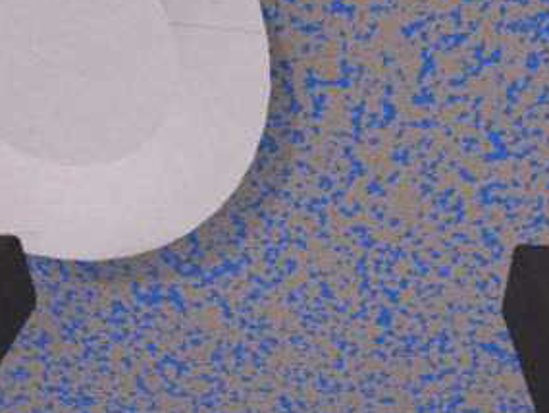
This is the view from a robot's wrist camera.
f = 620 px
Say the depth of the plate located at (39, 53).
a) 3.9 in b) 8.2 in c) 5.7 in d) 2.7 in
b

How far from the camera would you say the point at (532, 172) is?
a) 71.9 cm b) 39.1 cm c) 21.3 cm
c

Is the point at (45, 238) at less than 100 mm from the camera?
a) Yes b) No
b

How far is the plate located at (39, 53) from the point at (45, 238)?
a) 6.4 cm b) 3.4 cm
a

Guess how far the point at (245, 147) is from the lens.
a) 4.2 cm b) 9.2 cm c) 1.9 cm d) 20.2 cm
d

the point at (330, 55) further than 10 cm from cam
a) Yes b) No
a

